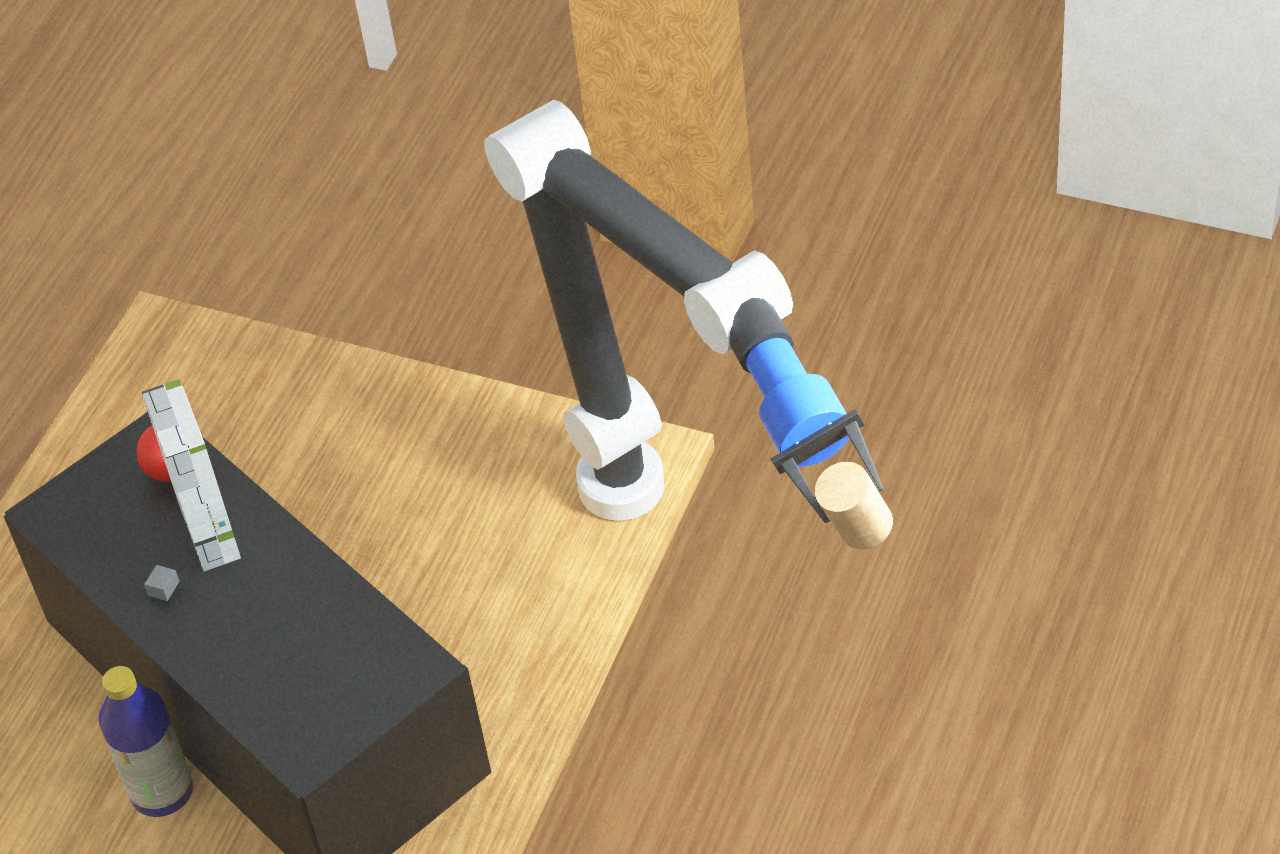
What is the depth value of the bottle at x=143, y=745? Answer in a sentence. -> The camera is separated from the bottle at x=143, y=745 by 2.67 metres.
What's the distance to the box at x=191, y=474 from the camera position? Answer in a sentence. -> The box at x=191, y=474 is at a depth of 2.62 metres.
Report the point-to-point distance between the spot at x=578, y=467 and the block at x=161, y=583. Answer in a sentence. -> The direct distance between the spot at x=578, y=467 and the block at x=161, y=583 works out to 0.49 metres.
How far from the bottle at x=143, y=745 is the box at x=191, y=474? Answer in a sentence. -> The actual distance between the box at x=191, y=474 and the bottle at x=143, y=745 is close to 0.27 metres.
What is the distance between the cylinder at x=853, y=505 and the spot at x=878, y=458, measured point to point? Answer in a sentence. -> The real-world distance between the cylinder at x=853, y=505 and the spot at x=878, y=458 is approximately 1.45 metres.
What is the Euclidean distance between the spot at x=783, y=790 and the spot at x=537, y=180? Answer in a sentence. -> The real-world distance between the spot at x=783, y=790 and the spot at x=537, y=180 is approximately 1.16 metres.
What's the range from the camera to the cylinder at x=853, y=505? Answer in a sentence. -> In camera coordinates, the cylinder at x=853, y=505 has a depth of 2.43 metres.
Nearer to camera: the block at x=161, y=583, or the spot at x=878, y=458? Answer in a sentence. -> Measured from the camera, the closer of the block at x=161, y=583 and the spot at x=878, y=458 is the block at x=161, y=583.
